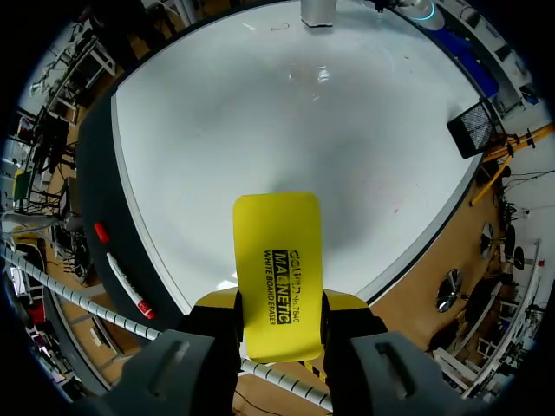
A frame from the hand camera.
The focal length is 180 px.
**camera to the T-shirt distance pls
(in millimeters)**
not found

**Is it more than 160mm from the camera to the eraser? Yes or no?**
no

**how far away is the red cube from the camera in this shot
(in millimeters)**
not found

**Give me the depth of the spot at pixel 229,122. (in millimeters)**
194mm

